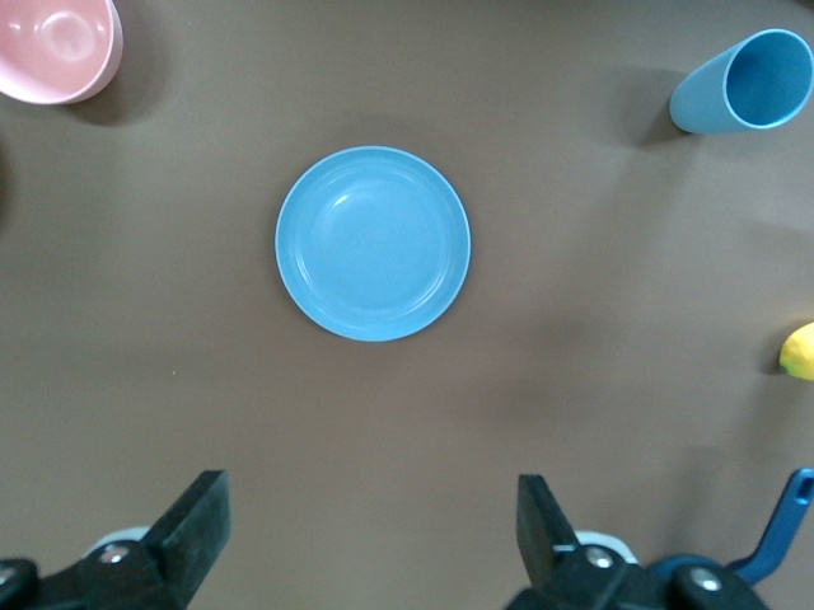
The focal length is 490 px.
Along the gripper's pointing direction, the blue plate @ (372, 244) lies ahead of the fingertips by 15 inches.
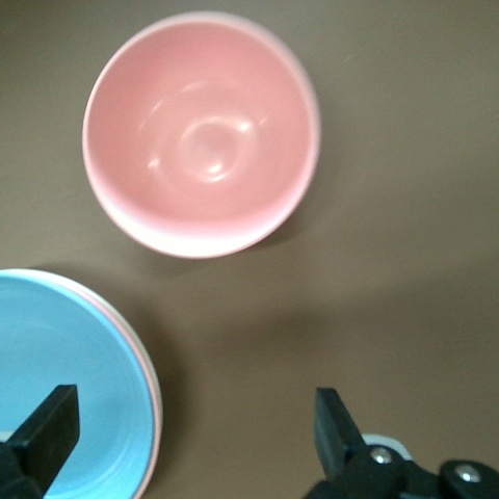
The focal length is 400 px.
Along the gripper's pointing direction, the pink bowl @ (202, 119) lies ahead of the fingertips by 5 inches.
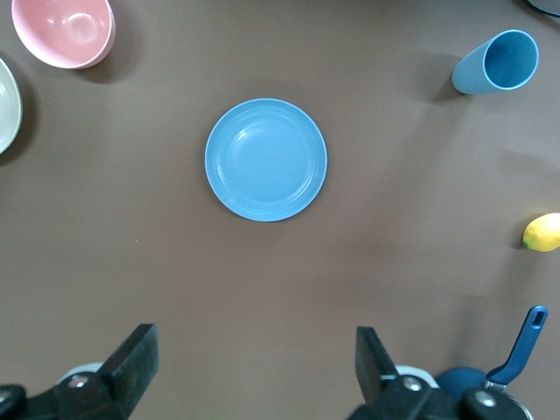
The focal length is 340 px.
Along the gripper's pointing direction, the blue plate @ (265, 148) lies ahead of the fingertips by 17 inches.
